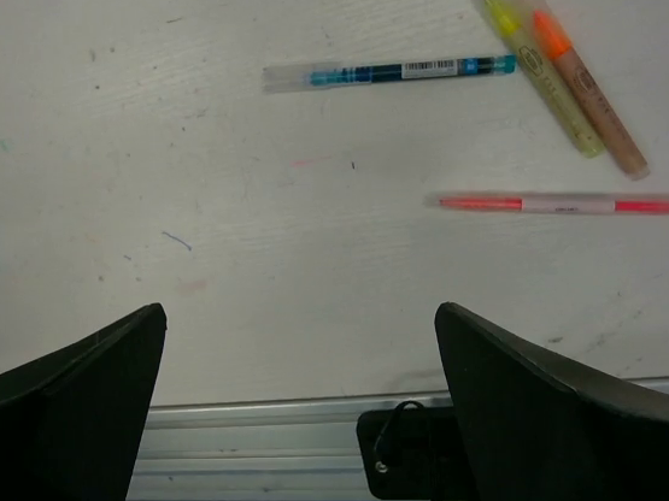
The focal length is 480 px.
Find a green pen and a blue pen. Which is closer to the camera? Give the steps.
Green pen: pixel (499, 12), depth ≈ 24.9 cm
Blue pen: pixel (309, 76), depth ≈ 28.0 cm
Comparison: 24.9 < 28.0
Answer: green pen
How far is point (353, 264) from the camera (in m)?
0.310
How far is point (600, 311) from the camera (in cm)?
28.4
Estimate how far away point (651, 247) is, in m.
0.267
